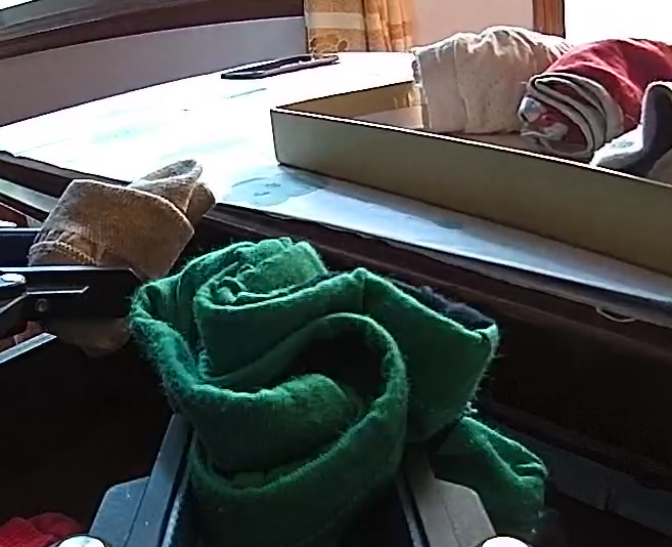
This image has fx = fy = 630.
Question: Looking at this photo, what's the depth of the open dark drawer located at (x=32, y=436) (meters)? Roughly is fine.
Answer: 0.34m

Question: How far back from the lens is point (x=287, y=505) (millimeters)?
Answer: 87mm

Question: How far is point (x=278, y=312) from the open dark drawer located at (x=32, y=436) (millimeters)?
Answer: 308mm

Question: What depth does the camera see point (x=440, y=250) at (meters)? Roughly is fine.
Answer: 0.22m

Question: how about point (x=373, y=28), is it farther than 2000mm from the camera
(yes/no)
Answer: no

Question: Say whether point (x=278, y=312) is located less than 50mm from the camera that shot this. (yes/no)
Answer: no

